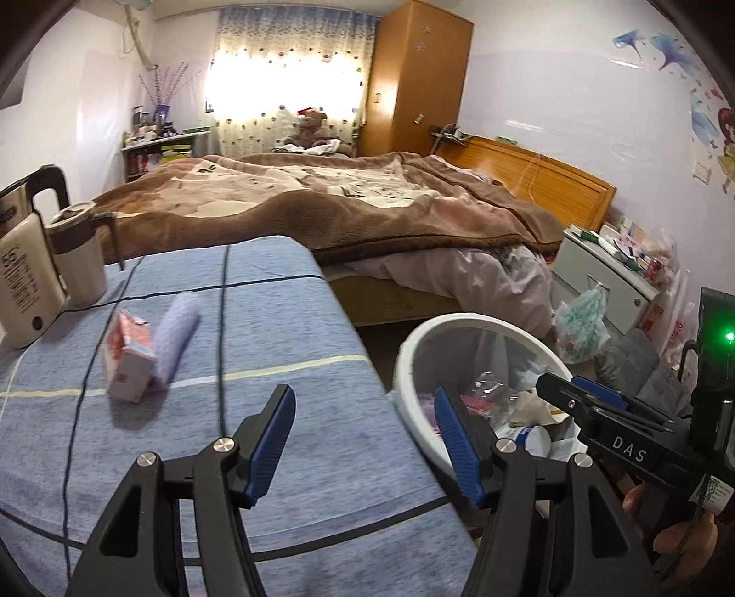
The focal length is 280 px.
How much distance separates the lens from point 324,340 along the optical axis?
28.4 centimetres

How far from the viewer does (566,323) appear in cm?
74.8

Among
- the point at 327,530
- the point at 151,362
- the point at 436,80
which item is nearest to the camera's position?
the point at 327,530

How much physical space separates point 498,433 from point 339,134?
2.714 m

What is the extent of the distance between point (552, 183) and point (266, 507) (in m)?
1.586

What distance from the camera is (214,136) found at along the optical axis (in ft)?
6.233

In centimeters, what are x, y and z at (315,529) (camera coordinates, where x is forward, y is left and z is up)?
(14.3, 3.1, -13.7)

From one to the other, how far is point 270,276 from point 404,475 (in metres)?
0.294

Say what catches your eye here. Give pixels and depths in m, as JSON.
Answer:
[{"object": "blue worktop", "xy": [285, 331], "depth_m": 0.286}]

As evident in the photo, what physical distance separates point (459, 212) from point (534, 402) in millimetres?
745

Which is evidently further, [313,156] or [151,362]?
[313,156]

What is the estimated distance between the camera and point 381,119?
6.079 ft

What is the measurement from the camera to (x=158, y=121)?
5.039 ft

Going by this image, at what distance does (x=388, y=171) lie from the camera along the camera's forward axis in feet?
5.380

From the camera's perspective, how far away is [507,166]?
1330 mm

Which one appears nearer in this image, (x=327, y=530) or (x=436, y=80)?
(x=327, y=530)

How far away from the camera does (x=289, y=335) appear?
28.2 cm

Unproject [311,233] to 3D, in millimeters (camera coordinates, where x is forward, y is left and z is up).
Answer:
(603, 116, 184)
